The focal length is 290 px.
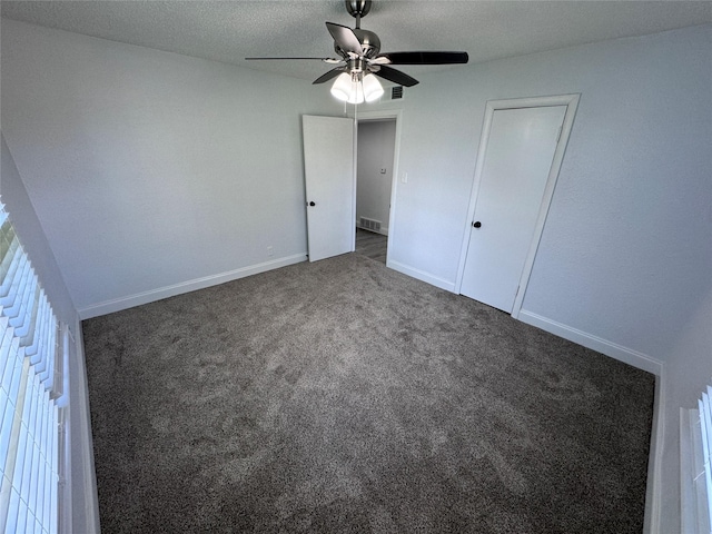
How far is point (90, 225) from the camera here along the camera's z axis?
253cm

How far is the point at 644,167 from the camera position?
200 centimetres

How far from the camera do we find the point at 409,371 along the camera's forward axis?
219 centimetres

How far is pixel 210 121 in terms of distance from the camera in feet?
9.45

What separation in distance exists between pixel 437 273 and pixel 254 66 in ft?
9.63

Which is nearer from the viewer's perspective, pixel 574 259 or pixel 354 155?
pixel 574 259

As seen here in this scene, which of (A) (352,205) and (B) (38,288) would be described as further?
(A) (352,205)

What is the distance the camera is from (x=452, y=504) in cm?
139

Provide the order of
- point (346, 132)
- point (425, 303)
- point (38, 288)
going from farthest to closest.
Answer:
1. point (346, 132)
2. point (425, 303)
3. point (38, 288)

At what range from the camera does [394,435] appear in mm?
1713

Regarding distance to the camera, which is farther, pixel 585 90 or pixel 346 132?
pixel 346 132

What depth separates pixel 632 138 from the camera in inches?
79.0

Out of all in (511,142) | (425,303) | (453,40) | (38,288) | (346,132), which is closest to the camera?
(38,288)

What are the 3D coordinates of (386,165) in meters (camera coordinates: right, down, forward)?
(0.53, -1.77, 5.06)

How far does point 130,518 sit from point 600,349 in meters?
3.28

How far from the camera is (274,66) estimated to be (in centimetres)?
285

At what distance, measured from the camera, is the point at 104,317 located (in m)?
2.72

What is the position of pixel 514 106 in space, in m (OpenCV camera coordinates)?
(1.36, -1.38, 2.49)

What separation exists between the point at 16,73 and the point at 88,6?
846 mm

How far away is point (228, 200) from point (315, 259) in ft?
4.60

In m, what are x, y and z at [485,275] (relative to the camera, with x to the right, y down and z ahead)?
(1.37, 0.09, 3.07)

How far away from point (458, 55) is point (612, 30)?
1175 millimetres

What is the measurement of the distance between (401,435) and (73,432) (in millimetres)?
1647
